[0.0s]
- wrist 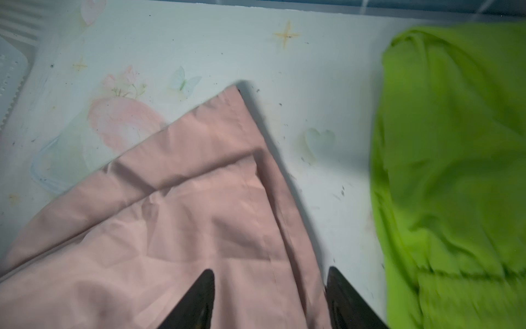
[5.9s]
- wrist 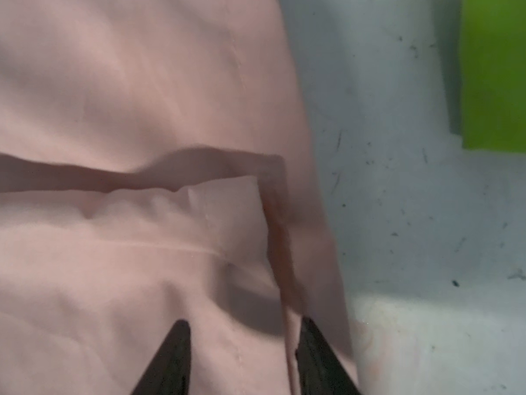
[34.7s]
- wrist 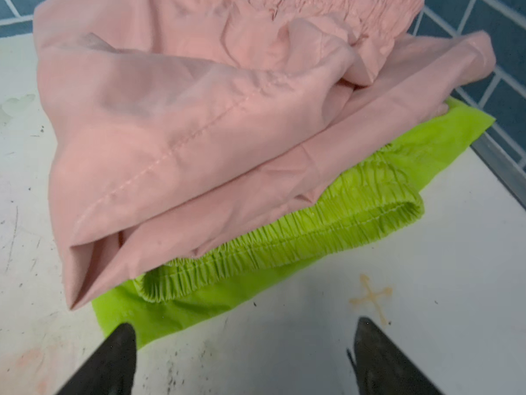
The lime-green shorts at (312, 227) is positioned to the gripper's right.
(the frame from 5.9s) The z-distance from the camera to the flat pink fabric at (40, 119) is 10.7cm.
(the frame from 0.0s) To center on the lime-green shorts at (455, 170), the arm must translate right.
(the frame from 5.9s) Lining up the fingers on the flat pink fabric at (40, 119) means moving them 7.1cm left and 5.3cm up.
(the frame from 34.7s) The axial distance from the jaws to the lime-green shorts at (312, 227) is 8.3cm.
